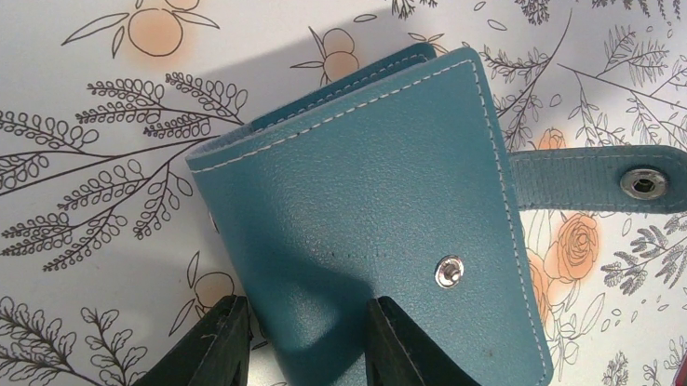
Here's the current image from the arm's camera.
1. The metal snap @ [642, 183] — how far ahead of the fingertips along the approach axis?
0.015 meters
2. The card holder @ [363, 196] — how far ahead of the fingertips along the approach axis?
0.008 meters
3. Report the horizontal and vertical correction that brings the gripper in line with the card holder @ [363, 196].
right by 0.012 meters, up by 0.029 meters
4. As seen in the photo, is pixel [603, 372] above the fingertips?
no
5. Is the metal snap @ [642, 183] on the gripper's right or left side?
right
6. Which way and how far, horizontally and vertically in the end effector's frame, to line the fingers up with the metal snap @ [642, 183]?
right by 0.080 meters, up by 0.028 meters
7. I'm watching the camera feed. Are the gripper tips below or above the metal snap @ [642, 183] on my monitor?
below
